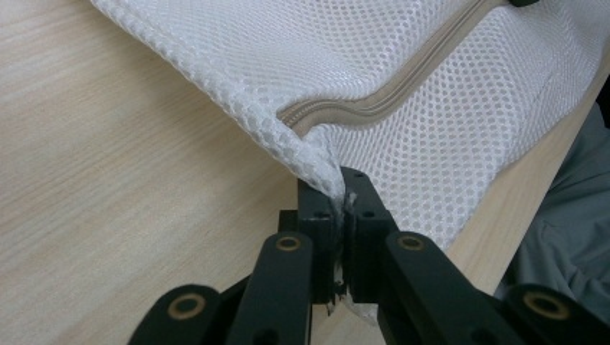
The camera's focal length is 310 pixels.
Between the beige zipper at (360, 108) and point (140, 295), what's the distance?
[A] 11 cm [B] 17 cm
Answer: [A] 11 cm
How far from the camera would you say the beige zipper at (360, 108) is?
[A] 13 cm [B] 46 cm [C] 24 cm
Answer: [A] 13 cm
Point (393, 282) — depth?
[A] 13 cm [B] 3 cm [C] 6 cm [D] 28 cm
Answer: [C] 6 cm
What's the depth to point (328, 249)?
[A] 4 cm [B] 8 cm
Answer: [B] 8 cm
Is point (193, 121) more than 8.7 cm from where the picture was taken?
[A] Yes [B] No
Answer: [A] Yes
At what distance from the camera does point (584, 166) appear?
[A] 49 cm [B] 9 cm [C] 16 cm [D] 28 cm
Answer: [D] 28 cm
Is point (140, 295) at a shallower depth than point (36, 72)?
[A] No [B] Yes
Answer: [B] Yes
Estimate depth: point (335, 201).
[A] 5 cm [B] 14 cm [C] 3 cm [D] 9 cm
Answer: [D] 9 cm
